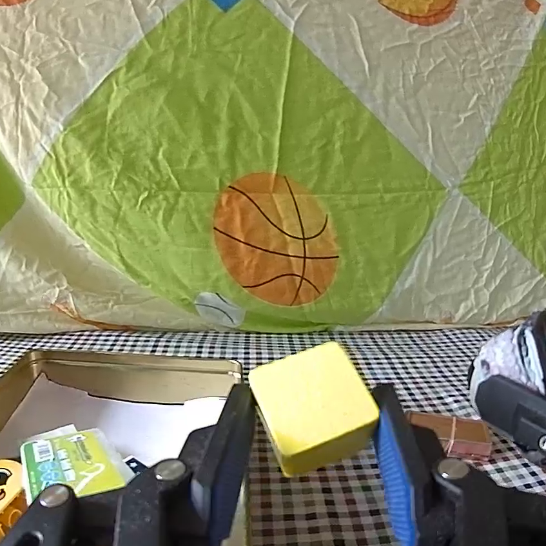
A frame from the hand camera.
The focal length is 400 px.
The horizontal direction the yellow block at pixel (320,414) must move in the image to reach the gold tin tray at pixel (120,382) is left.
the yellow block at pixel (320,414) is the destination; in depth from the camera, the gold tin tray at pixel (120,382) goes closer
